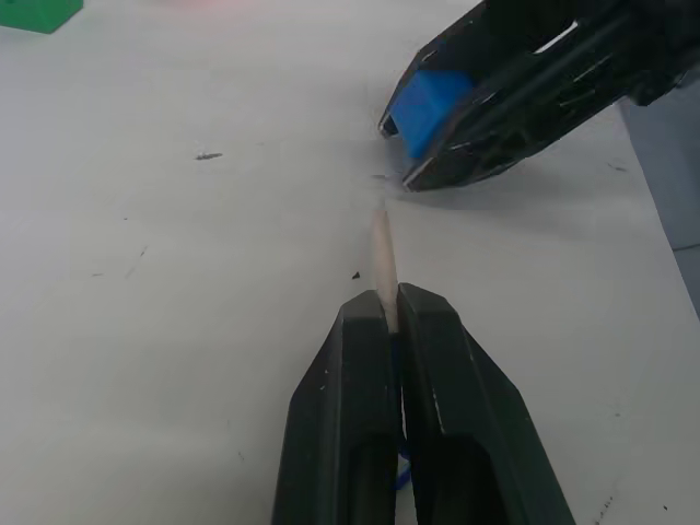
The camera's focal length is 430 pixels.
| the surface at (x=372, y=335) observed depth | 0.073 metres |
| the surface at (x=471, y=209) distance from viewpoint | 0.143 metres |
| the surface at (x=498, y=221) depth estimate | 0.140 metres |
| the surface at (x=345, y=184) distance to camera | 0.145 metres |
